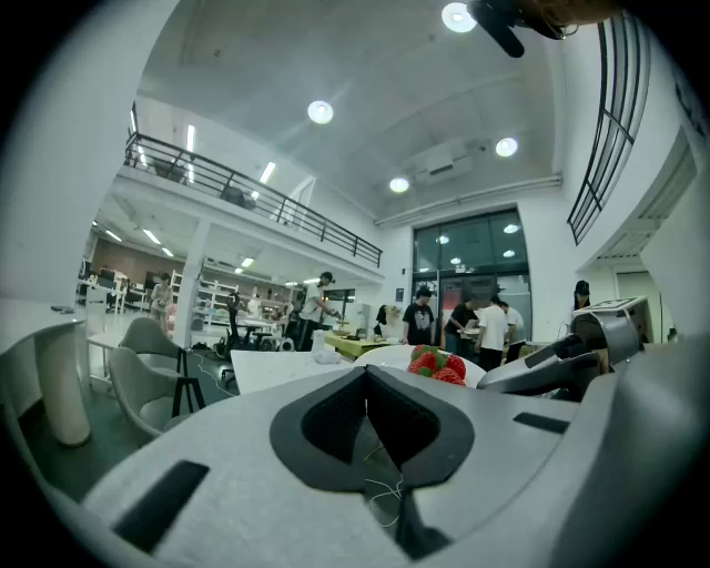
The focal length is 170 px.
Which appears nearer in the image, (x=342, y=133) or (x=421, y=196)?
(x=342, y=133)

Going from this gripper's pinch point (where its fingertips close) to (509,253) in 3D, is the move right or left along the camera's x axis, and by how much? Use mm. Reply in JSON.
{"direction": "right", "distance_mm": 4426}

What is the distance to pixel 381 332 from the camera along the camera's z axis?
5.695 metres

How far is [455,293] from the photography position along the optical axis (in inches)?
190.41

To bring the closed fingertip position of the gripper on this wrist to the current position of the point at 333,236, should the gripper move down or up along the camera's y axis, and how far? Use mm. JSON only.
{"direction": "up", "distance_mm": 1460}

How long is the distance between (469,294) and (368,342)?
12.956 feet

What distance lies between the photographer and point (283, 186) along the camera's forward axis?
19.006ft

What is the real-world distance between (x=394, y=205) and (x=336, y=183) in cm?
250.8

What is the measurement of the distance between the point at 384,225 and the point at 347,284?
297.8 cm

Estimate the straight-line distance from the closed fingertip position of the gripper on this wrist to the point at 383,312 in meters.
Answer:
5.764

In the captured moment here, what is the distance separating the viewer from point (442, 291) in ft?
16.817

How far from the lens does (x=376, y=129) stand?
11.692 feet

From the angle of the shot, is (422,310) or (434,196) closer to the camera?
(422,310)

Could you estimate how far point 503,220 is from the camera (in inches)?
165.19

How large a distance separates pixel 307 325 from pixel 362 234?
4.277m

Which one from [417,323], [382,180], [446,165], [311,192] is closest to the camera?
[417,323]

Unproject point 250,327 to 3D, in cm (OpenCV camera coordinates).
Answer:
(-162.1, 64.7, 219.3)

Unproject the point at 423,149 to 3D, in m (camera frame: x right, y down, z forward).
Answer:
(1.815, -3.867, 3.863)

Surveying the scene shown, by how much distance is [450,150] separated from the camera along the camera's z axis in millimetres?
3407

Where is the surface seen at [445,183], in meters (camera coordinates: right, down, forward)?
(2.838, -3.342, 4.722)

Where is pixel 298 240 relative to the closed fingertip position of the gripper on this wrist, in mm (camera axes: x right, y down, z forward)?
(-1474, -1123, 3751)

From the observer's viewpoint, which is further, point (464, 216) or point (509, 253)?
point (464, 216)

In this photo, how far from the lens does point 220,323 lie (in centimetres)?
558.2

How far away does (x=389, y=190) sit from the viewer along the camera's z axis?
228.54 inches

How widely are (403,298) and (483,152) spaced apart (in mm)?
5151

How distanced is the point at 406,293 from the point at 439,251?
189.5cm

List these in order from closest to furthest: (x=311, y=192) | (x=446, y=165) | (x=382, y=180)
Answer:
1. (x=446, y=165)
2. (x=311, y=192)
3. (x=382, y=180)
